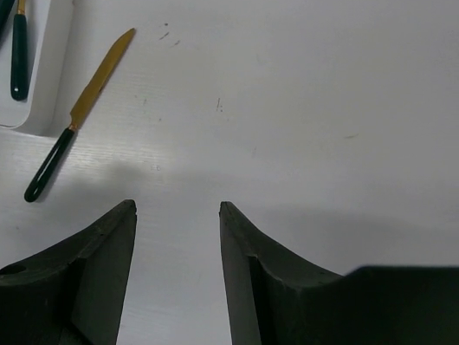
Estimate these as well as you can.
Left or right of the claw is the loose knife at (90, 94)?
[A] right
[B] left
B
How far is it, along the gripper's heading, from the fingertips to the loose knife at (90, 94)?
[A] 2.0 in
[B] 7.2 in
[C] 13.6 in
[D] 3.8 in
B
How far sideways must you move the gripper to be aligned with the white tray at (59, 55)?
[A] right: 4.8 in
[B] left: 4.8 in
B
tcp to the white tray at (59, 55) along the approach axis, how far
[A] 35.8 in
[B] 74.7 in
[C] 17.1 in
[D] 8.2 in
D
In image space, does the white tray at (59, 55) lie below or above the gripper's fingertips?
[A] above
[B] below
A
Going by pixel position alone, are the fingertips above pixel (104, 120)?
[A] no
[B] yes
A
